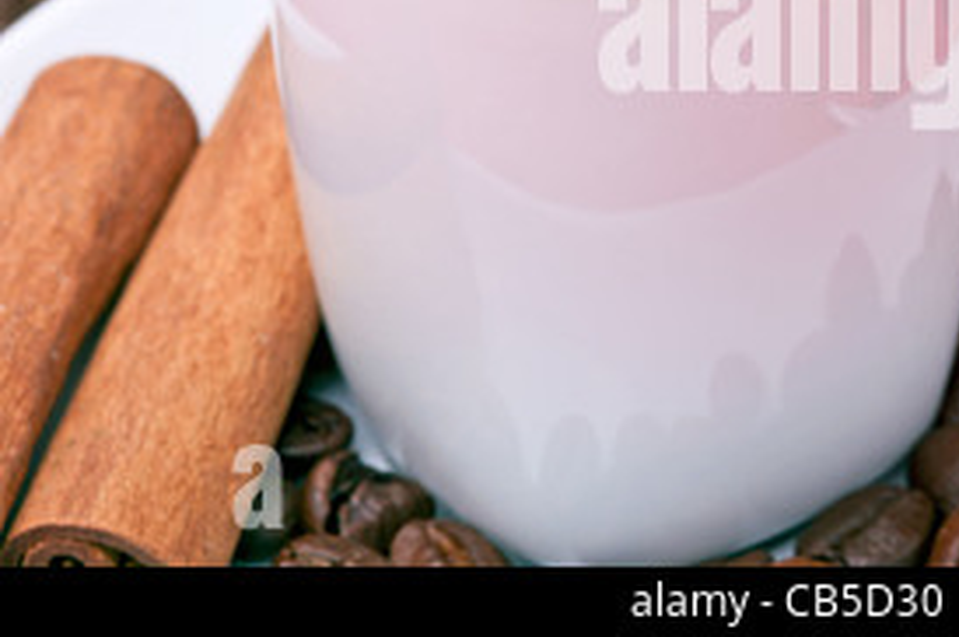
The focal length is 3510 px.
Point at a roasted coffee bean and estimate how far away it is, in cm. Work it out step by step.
Pixel: (873, 530)
Edge pixels: (799, 544), (932, 516)
Size in the image = sqrt((932 - 799)**2 + (544 - 516)**2) = 136 px
Physical size ~ 1.2 cm
Distance = focal length * physical size / size in the image = 3510 * 1.2 / 136 = 31.0 cm
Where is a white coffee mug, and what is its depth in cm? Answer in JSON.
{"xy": [701, 194], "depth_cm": 27.7}
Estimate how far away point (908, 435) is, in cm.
31.8
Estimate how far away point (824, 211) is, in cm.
28.4
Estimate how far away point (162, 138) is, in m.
0.335
